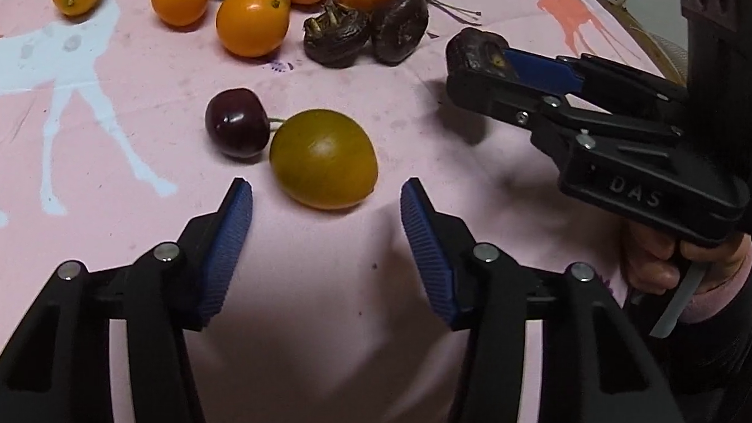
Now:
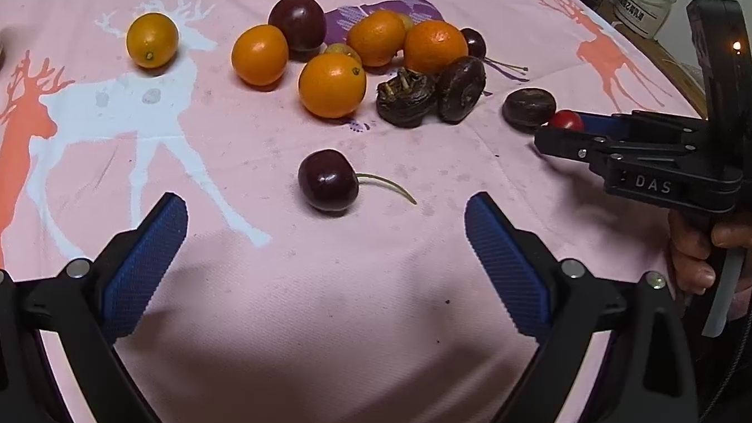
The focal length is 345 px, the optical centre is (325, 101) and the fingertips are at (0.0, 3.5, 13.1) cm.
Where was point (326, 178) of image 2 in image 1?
[231, 118]
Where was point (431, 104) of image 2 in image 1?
[363, 41]
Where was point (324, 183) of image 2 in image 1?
[230, 125]
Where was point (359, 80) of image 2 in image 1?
[279, 13]
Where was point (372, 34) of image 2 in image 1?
out of view
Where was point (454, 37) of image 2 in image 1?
out of view
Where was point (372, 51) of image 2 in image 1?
out of view
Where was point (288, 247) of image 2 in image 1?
[194, 198]
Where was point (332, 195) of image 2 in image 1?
[242, 139]
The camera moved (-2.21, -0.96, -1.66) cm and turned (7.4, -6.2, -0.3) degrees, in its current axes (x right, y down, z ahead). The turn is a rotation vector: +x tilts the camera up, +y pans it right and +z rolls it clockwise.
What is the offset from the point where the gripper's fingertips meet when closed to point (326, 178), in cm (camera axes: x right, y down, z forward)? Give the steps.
Match in image 1: (231, 118)
Lens distortion: small
Corrected for the turn = (231, 118) rotated by (-7.4, 6.2, 0.3) degrees = (269, 162)
Disparity in x = 269 − 326 = -57 px
Pixels from centre = 269 − 325 = -56 px
Depth = (focal length × move right − pixels from centre × move ahead) / disparity = (345 × (-2.21) − (-56) × (-1.66)) / (-57) = (-762.45 − 92.96) / (-57) = -855.41 / (-57) = 15.0 cm
Right of the camera = (x − centre x) × depth / focal length = (326 − 325) × 15.0 / 345 = 0.0 cm
Down from the camera = (y − centre y) × depth / focal length = (178 − 101) × 15.0 / 345 = 3.3 cm
Offset = (right, down, depth) − fingertips = (0.0, 3.3, 15.0) − (0.0, 3.5, 13.1) = (0.0, -0.2, 1.9) cm
Is that point where the fingertips would close? no
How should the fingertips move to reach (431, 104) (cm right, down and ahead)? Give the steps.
Match in image 1: (363, 41)
Lens distortion: too large to triangulate
Depth by eye ≈ 19.1 cm
Right of the camera ≈ 6.1 cm
Down from the camera ≈ 0.1 cm
Offset = (right, down, depth) − fingertips = (6.1, 0.1, 19.1) − (0.0, 3.5, 13.1) = (6.1, -3.4, 6.0) cm
Is that point where the fingertips would close? no
